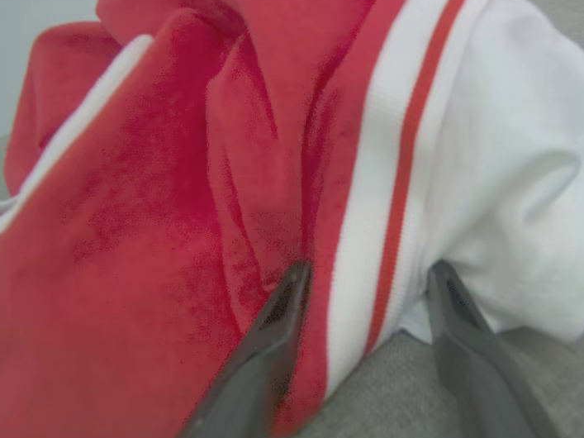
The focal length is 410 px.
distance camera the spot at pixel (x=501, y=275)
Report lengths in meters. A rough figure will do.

0.09 meters

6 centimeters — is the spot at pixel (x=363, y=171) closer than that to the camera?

No

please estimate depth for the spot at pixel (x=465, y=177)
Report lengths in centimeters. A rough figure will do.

9 centimeters

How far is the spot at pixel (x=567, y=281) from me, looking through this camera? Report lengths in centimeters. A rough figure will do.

8 centimeters

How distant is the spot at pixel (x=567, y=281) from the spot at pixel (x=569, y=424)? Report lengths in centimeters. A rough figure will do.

3 centimeters

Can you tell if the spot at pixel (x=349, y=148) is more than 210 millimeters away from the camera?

No

